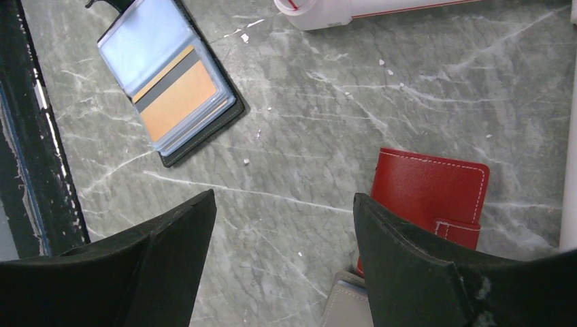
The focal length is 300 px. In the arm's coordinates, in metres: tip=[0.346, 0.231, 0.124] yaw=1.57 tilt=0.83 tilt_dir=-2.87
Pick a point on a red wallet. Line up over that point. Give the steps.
Red wallet: at (429, 187)
Spot straight below the gripper: (325, 173)
Offset right in the picture ≈ 0.080 m
Offset up in the picture ≈ -0.004 m
Picture right, in the arm's axes = (cos(yaw), sin(yaw)) = (cos(1.57), sin(1.57)) = (0.001, 1.000)
Picture up, in the arm's axes = (-sin(yaw), cos(yaw)) = (-1.000, 0.001)
Move = offset right × picture right + offset up × picture up = 0.080 × (0.001, 1.000) + (-0.004) × (-1.000, 0.001) = (0.004, 0.080) m
Target = tip + move = (0.346, 0.231) + (0.004, 0.080) = (0.350, 0.311) m
Length of the move = √(0.004² + 0.080²) = 0.080 m
Already lined up (within 0.02 m)? 0.080 ≥ 0.02, so no
